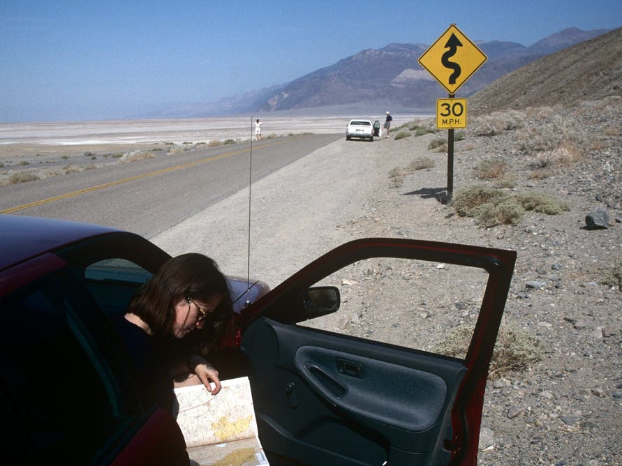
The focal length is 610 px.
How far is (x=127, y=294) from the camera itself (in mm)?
3442

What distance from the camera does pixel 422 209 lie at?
11.4m

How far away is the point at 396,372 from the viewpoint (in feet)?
8.58

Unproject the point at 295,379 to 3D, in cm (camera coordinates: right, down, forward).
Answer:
(-7, 70, 290)

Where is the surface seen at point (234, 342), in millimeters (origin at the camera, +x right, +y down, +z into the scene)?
(-389, 561, 3098)

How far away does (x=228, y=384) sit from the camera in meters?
2.77

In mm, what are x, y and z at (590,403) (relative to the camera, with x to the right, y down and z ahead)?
(1765, 1082, 3990)

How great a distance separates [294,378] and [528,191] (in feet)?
29.7

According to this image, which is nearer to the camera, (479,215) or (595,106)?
(479,215)

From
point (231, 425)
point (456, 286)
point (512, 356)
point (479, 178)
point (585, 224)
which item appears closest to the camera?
point (231, 425)

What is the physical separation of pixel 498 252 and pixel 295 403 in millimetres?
1234

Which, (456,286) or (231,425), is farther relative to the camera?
(456,286)

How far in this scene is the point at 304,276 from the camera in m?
2.85

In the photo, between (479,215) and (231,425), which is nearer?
(231,425)

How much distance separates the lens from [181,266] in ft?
9.00

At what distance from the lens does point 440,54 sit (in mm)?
10829

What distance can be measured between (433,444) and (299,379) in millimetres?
709

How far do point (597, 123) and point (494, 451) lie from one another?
20.6m

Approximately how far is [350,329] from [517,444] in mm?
2145

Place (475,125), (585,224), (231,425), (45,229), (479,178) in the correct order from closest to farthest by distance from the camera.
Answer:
1. (45,229)
2. (231,425)
3. (585,224)
4. (479,178)
5. (475,125)

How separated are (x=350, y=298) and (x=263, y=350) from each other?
3.73 meters

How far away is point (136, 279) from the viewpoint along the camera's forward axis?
346 cm

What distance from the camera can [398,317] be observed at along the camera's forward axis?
19.0ft
